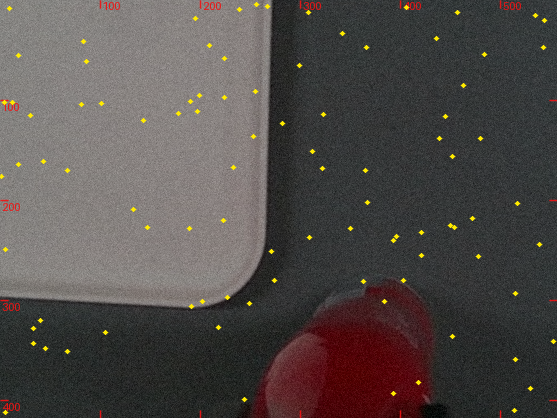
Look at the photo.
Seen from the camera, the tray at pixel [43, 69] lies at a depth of 315mm.
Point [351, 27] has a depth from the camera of 285mm.
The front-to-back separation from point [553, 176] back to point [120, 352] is 44mm.
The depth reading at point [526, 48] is 269mm.
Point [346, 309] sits 220mm from the camera.
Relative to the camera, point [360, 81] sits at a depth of 285mm.
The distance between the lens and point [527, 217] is 271mm.
